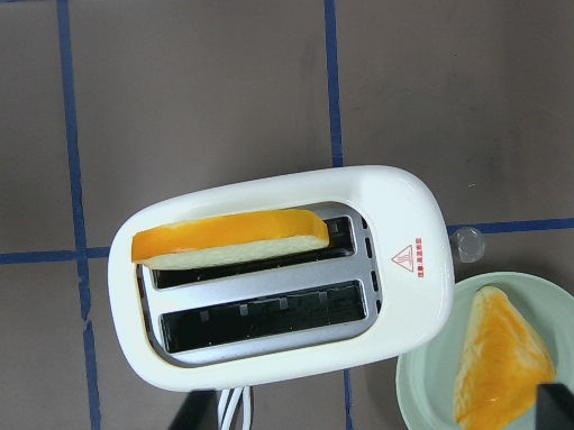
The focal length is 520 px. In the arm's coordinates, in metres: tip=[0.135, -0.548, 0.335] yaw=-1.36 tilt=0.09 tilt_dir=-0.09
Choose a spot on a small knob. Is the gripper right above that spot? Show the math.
Small knob: at (467, 241)
Spot straight below the gripper: (346, 292)
Gap right in the picture: about 0.083 m
Gap up in the picture: about 0.033 m
Picture right, in the arm's axes = (cos(yaw), sin(yaw)) = (cos(-1.36), sin(-1.36)) = (0.209, -0.978)
Picture up, in the arm's axes = (-sin(yaw), cos(yaw)) = (0.978, 0.209)
Move = gap right * picture right + gap up * picture up = 0.083 * (0.209, -0.978) + 0.033 * (0.978, 0.209) = (0.050, -0.074) m
Target = tip + move = (0.135, -0.548) + (0.050, -0.074) = (0.185, -0.622) m
Distance to move = sqrt(0.050^2 + (-0.074)^2) = 0.089 m
Lined up (within 0.02 m)? 0.089 >= 0.02, so no
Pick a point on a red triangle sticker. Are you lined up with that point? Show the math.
Red triangle sticker: at (403, 258)
Spot straight below the gripper: (346, 292)
Gap right in the picture: about 0.036 m
Gap up in the picture: about 0.025 m
Picture right, in the arm's axes = (cos(yaw), sin(yaw)) = (cos(-1.36), sin(-1.36)) = (0.209, -0.978)
Picture up, in the arm's axes = (-sin(yaw), cos(yaw)) = (0.978, 0.209)
Move = gap right * picture right + gap up * picture up = 0.036 * (0.209, -0.978) + 0.025 * (0.978, 0.209) = (0.032, -0.030) m
Target = tip + move = (0.135, -0.548) + (0.032, -0.030) = (0.167, -0.578) m
Distance to move = sqrt(0.032^2 + (-0.030)^2) = 0.044 m
Lined up (within 0.02 m)? 0.044 >= 0.02, so no
